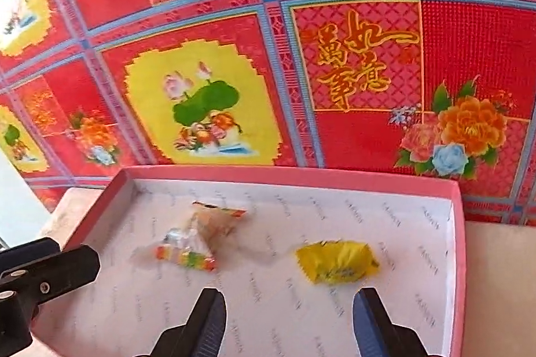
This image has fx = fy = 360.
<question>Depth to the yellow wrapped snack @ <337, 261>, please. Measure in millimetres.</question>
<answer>Around 192 mm</answer>
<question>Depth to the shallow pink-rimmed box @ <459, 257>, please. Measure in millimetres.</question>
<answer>Around 174 mm</answer>
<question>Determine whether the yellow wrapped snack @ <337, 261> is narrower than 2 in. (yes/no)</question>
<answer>Yes</answer>
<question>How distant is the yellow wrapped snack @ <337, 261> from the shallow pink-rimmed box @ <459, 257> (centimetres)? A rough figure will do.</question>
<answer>Around 7 cm</answer>
